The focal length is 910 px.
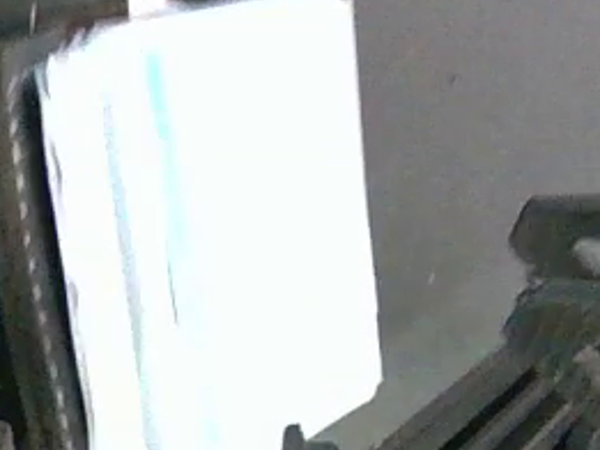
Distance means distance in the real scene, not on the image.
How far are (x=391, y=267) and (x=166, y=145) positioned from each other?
4.07 inches

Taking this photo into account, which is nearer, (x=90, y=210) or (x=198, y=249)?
(x=90, y=210)

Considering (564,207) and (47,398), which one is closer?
(47,398)

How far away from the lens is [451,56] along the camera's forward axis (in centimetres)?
27.7

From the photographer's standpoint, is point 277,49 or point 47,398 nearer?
point 47,398

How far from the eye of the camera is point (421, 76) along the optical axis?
26.2cm

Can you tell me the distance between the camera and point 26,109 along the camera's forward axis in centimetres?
13.7

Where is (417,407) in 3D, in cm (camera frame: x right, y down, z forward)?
(3.2, 5.2, 27.2)

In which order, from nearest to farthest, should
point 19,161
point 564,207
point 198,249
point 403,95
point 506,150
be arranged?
point 19,161 → point 198,249 → point 564,207 → point 403,95 → point 506,150

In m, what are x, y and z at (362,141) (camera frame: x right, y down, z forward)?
(0.015, -0.022, 0.237)

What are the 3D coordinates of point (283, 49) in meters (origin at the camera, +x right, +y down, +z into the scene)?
(-0.004, -0.038, 0.194)

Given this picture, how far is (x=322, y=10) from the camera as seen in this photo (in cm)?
20.9

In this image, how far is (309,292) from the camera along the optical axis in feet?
0.684

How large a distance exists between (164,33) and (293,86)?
0.137 feet

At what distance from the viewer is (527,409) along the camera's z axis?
341 mm

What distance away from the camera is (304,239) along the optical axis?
0.205 metres

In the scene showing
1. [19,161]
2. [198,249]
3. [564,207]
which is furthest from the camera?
[564,207]

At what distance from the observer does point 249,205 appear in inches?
7.39

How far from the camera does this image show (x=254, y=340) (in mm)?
192

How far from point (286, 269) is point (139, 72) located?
6.1 centimetres

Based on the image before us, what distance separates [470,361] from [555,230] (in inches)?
3.13

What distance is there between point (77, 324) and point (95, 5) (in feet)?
0.187
